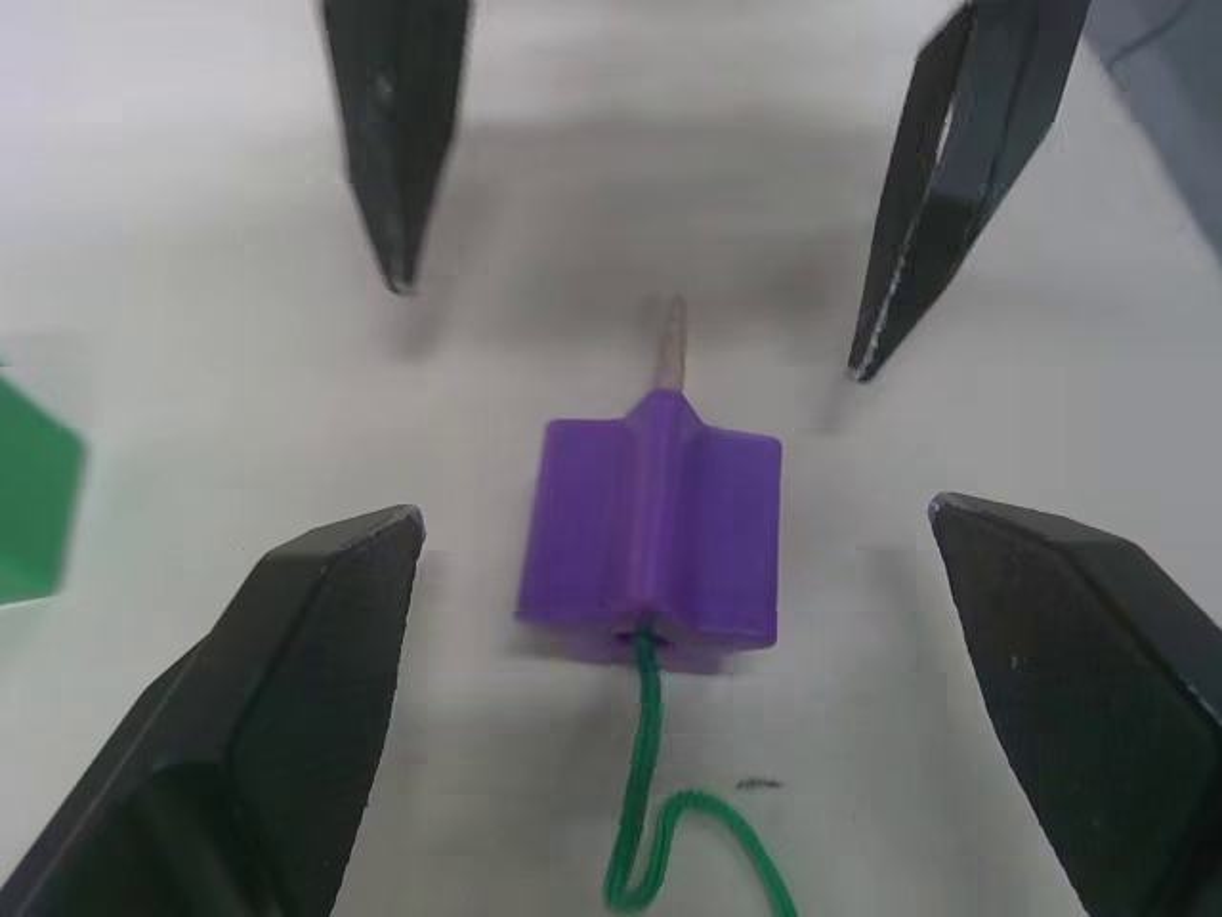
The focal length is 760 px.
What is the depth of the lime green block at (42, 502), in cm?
11.4
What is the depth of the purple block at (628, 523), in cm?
9.7
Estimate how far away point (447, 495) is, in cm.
11.7
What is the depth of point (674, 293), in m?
0.135
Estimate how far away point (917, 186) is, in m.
0.098
